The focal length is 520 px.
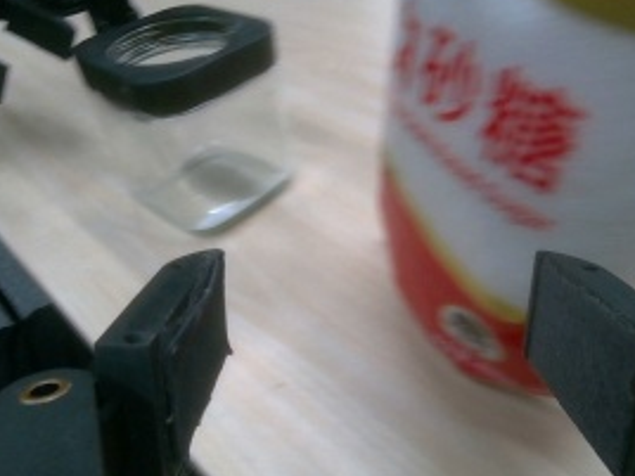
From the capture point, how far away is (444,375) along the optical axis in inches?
7.39

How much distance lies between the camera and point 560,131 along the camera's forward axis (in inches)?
4.10

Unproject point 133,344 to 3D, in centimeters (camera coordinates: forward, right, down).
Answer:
(6.6, -2.4, 1.4)

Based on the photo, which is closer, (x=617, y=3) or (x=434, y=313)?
(x=617, y=3)

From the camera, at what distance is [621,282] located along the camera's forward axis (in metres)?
0.08

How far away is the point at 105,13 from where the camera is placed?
0.25 metres

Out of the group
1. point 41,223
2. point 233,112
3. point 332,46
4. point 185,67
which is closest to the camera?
point 185,67

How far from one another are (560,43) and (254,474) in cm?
15.0

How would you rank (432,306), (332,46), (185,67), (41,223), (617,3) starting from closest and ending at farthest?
(617,3) < (432,306) < (185,67) < (41,223) < (332,46)

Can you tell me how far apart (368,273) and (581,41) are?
0.15 m

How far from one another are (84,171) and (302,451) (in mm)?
223

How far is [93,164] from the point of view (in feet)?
1.03

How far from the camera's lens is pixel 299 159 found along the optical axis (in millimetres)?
300

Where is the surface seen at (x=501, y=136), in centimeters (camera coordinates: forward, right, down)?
(11.7, 4.2, -2.3)

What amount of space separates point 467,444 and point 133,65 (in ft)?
0.67

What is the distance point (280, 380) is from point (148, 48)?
0.16 m

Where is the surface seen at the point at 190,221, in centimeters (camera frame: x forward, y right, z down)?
(25.7, -6.3, -0.8)

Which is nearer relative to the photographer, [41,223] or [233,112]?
[233,112]

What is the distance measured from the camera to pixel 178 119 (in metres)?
0.22

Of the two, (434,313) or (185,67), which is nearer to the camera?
(434,313)

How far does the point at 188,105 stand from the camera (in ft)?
0.69

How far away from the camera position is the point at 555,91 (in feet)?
0.33

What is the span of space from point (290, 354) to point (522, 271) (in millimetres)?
103
